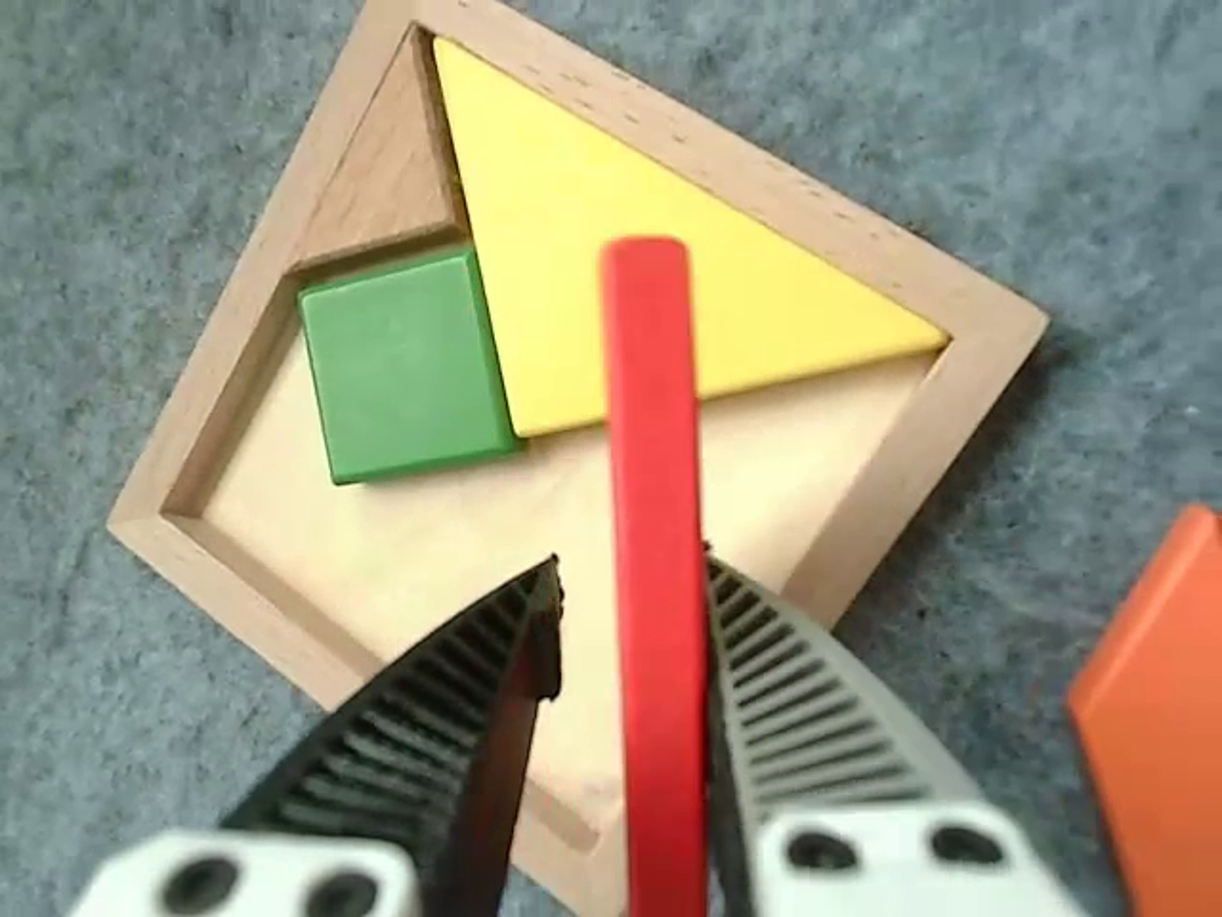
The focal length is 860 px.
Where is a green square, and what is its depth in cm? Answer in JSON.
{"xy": [409, 390], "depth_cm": 14.7}
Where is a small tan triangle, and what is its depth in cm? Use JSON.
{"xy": [392, 191], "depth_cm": 14.7}
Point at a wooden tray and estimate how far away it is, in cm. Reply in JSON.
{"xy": [329, 577], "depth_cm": 16.3}
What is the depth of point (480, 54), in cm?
14.3
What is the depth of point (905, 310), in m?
0.127
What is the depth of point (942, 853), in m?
0.075
